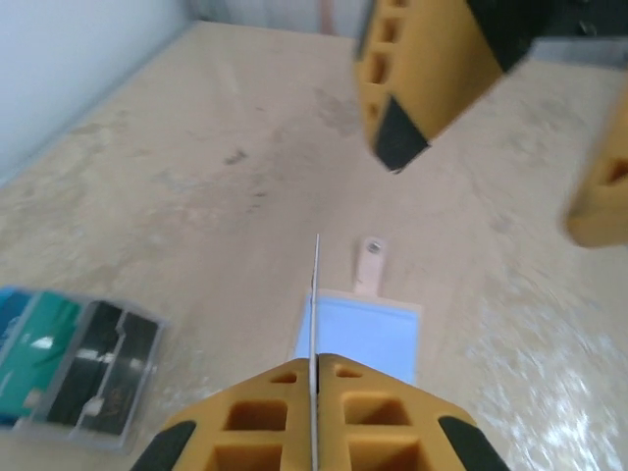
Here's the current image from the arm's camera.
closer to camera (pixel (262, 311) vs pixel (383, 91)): pixel (383, 91)
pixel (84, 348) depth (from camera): 0.29 m
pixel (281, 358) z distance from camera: 0.32 m
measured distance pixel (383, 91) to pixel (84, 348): 0.29 m
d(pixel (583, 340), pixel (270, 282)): 0.27 m
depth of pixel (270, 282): 0.36 m
